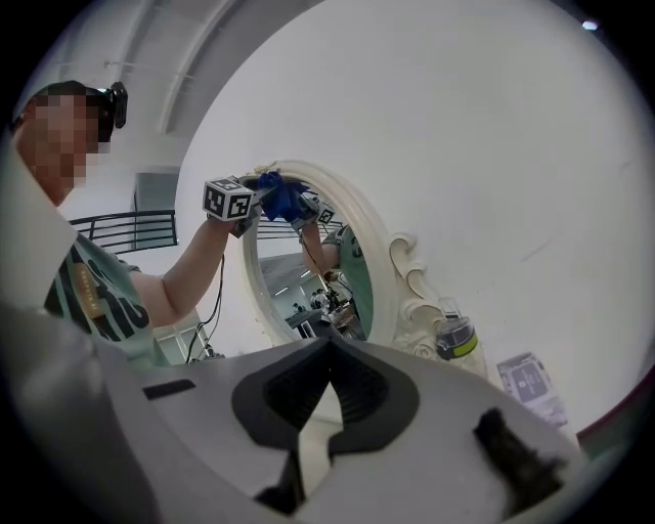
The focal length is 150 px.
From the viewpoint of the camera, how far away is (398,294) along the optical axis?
0.27 metres

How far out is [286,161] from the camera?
0.36 meters

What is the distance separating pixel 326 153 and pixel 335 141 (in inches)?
1.23

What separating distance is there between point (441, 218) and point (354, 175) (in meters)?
0.19

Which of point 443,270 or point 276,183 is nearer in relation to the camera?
point 443,270

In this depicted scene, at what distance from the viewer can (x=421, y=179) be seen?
23.8cm

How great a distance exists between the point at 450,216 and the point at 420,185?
0.08m

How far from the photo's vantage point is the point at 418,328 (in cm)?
26.4

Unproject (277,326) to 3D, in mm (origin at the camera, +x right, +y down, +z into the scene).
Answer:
(-192, 238, 532)

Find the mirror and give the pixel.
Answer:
(306, 287)

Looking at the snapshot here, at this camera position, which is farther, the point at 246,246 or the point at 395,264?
the point at 246,246

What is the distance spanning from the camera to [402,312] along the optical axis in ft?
0.88

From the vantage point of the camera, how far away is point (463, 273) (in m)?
0.23

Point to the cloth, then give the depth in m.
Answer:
[278,194], 0.387 m

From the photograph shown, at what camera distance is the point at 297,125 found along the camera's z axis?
33.5 centimetres

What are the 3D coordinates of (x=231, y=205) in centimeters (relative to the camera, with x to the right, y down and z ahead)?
(-18.6, -10.9, 25.6)

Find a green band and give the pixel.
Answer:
(465, 348)

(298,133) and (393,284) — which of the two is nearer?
(393,284)

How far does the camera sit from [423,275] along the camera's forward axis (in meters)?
0.27

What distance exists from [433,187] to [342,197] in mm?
171

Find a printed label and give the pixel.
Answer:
(529, 381)
